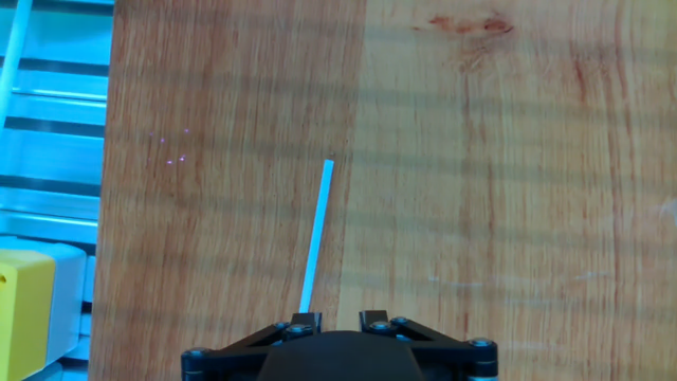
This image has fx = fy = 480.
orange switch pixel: no orange switch in this image
viewer distance to the stick (centimetres): 31.2
